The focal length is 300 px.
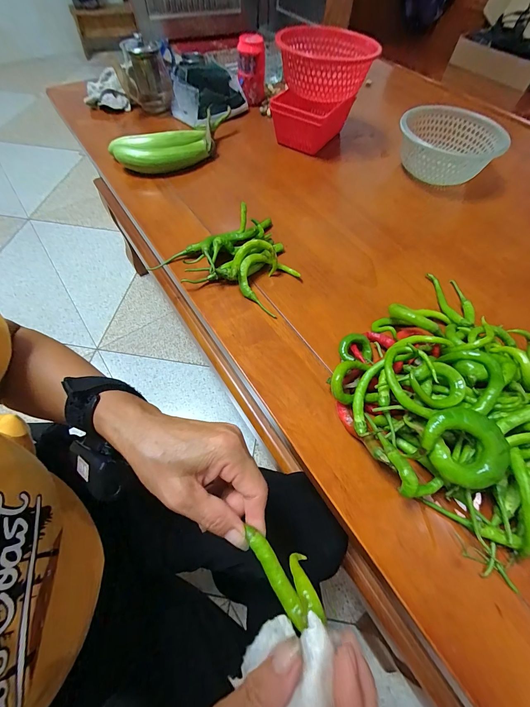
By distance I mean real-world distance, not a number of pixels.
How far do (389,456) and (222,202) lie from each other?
0.46 meters

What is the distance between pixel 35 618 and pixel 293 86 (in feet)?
2.56

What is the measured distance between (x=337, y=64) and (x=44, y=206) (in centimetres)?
120.3

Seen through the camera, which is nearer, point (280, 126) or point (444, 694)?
point (444, 694)

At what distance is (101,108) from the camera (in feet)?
1.96

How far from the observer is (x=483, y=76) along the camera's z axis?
1.24 meters

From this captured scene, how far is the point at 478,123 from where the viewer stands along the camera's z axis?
55.1cm

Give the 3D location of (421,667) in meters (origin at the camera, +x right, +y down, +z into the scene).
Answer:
(0.201, 0.403, 0.380)

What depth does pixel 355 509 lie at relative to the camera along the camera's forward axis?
27.2 centimetres

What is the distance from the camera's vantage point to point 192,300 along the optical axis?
0.39 m

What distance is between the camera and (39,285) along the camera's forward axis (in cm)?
101.0

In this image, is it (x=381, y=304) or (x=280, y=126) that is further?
(x=280, y=126)

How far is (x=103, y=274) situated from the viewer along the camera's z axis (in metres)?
1.05

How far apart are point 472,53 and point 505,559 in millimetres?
1804

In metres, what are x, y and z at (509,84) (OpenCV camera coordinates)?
(0.985, -1.085, 1.190)

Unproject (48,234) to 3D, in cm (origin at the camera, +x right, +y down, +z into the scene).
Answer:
(-83.2, -45.6, 113.4)

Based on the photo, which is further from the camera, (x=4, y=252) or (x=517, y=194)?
(x=4, y=252)

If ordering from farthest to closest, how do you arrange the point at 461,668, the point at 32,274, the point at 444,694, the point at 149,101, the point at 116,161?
the point at 32,274
the point at 149,101
the point at 116,161
the point at 444,694
the point at 461,668

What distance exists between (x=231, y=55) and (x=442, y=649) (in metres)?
1.12

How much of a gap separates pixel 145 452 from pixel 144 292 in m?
0.94

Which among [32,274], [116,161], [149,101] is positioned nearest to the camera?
[116,161]

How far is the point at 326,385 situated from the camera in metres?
0.33

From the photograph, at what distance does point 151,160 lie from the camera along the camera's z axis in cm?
49.0
